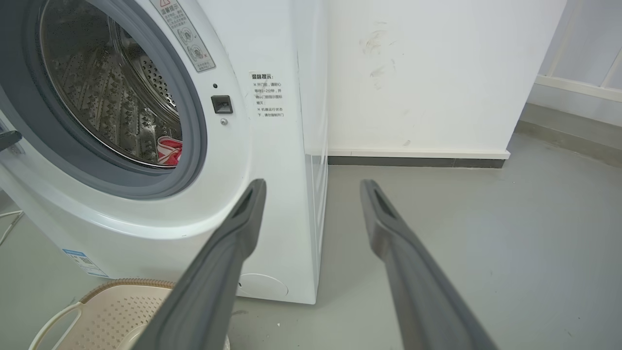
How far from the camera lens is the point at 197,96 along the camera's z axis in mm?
292

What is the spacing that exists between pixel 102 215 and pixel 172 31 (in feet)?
1.33

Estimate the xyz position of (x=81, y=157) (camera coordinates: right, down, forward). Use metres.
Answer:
(-0.409, -0.026, 0.418)

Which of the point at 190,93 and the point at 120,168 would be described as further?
the point at 120,168

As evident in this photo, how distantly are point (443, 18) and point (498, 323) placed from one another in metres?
0.79

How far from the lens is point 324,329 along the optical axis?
51.1 centimetres

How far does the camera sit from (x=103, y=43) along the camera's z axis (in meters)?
0.59

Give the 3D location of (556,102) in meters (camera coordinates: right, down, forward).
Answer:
(1.259, -0.351, 1.157)

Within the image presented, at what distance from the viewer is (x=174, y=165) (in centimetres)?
48.2

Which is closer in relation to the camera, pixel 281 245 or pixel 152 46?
pixel 152 46

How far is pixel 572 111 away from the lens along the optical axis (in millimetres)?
1124

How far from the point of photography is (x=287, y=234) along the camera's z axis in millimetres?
391

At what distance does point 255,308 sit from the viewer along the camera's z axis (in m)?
0.56

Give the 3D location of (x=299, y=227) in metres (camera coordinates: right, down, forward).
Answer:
(-0.015, 0.088, 0.377)

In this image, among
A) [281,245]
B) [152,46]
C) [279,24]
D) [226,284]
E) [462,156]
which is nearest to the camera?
[226,284]

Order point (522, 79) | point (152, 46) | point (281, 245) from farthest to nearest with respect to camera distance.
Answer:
point (522, 79) > point (281, 245) > point (152, 46)

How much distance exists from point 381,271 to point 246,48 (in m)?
0.59

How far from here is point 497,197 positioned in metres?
0.79

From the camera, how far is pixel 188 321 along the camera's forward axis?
0.06 metres

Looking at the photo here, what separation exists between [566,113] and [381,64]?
112.9 cm

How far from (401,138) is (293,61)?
76.2cm

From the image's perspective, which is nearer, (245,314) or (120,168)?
(120,168)

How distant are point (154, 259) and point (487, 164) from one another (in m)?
1.11
